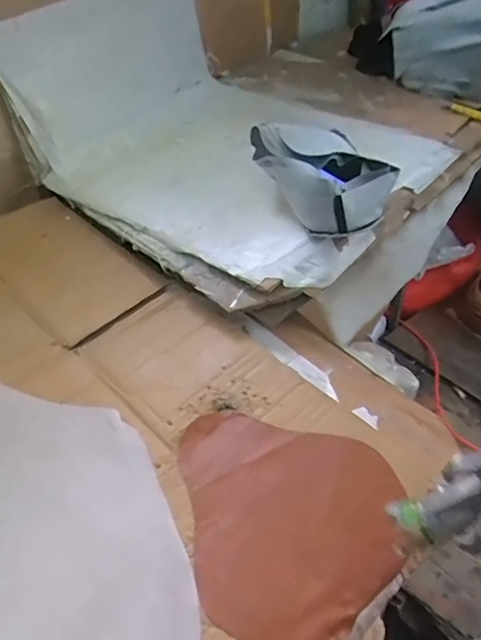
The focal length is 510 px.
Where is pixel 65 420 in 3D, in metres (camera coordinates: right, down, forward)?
(-0.255, 0.146, 0.741)

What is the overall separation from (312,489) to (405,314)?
3.723 feet

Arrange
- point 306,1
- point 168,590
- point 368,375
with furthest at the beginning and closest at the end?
point 306,1 > point 368,375 > point 168,590

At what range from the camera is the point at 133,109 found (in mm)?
1288

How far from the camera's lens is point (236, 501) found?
676 mm

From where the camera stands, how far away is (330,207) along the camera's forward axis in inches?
33.71

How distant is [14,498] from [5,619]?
14.5 centimetres

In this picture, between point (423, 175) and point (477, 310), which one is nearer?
point (423, 175)

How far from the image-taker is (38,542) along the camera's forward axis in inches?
24.80

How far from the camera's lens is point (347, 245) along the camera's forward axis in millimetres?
918

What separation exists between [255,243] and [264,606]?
0.59m

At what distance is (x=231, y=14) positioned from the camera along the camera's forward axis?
1501mm

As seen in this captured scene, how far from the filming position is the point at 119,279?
0.98 m

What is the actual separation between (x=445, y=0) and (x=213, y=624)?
1275mm

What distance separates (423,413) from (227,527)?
362 millimetres

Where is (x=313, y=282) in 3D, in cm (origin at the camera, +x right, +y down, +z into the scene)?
(12.5, -6.4, 87.5)

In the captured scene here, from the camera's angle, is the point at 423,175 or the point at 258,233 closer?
the point at 258,233

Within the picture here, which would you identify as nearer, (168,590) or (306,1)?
(168,590)

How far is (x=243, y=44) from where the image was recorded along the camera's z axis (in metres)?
1.53

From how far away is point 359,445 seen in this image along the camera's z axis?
0.72m

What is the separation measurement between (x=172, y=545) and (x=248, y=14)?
1.44 metres

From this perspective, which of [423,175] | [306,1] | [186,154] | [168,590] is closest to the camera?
[168,590]

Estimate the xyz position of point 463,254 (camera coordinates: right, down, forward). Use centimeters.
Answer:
(68.1, -20.1, 155.9)
